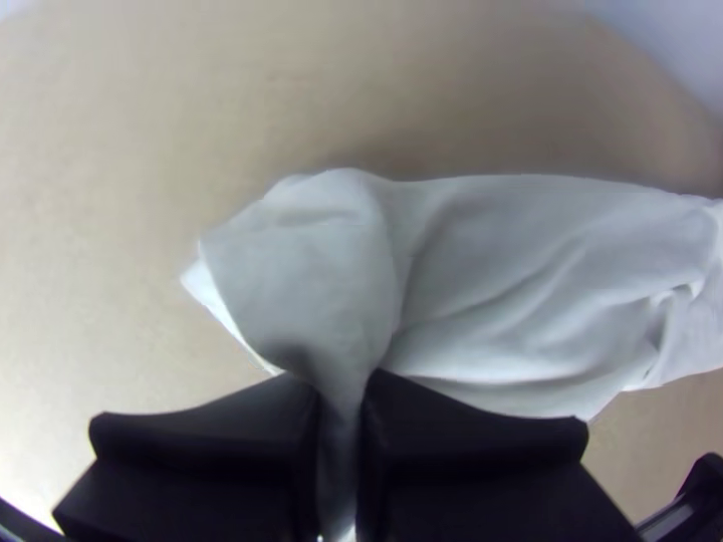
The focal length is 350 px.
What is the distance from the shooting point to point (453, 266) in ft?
0.46

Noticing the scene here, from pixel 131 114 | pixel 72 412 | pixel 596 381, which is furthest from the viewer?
pixel 596 381

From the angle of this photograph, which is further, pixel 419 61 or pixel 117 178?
pixel 419 61

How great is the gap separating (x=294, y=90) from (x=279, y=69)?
15 mm

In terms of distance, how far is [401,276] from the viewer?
0.13m

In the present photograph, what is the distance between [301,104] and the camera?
0.14 m

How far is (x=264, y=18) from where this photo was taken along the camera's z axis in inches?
5.63

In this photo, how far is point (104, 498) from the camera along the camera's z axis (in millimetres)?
28

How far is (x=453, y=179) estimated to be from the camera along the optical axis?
5.82 inches

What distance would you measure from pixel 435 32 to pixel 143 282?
199 millimetres

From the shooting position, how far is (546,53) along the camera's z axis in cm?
18.5

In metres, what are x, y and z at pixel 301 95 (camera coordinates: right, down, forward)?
(-0.026, -0.079, 0.140)

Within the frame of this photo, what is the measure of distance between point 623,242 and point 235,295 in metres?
0.20

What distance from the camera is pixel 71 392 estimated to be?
0.334ft

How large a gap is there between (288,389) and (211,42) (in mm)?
166

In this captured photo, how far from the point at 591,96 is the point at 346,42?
7.16 inches

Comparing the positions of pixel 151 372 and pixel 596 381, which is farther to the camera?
pixel 596 381

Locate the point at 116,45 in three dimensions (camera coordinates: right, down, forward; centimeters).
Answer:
(-13.1, -12.7, 12.4)

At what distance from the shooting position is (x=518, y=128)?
16.4cm

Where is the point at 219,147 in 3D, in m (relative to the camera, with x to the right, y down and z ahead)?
(-0.059, -0.052, 0.130)

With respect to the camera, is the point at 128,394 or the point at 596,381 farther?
the point at 596,381

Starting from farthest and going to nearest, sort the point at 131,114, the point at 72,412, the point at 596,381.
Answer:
the point at 596,381
the point at 131,114
the point at 72,412

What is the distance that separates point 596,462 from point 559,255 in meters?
0.13
